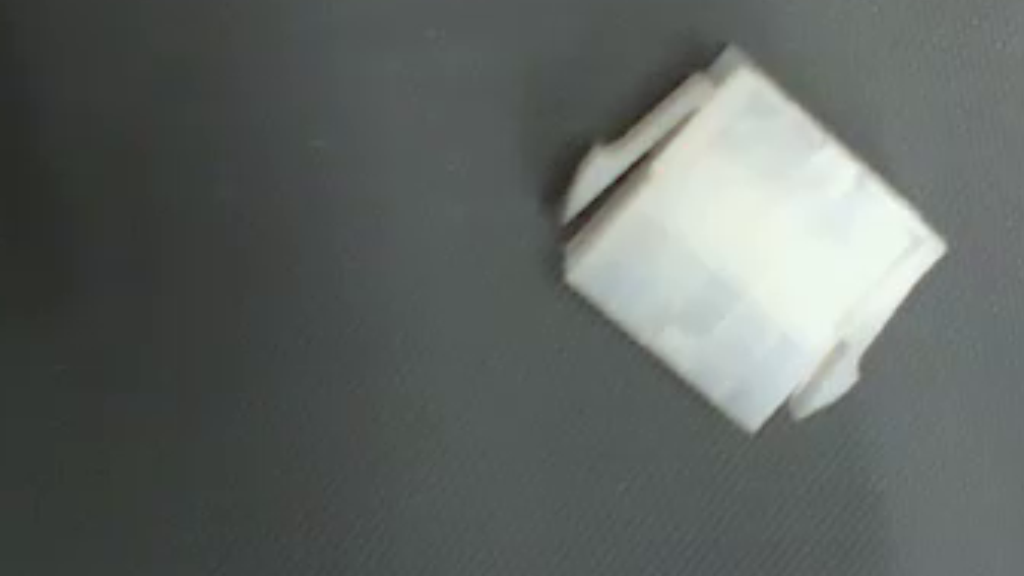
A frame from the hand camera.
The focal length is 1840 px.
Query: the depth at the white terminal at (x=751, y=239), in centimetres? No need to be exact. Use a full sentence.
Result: Relative to the camera, the white terminal at (x=751, y=239) sits at a depth of 16 centimetres.
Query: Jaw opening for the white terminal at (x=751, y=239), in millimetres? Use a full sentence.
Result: The estimated width of the white terminal at (x=751, y=239) is 29 millimetres.
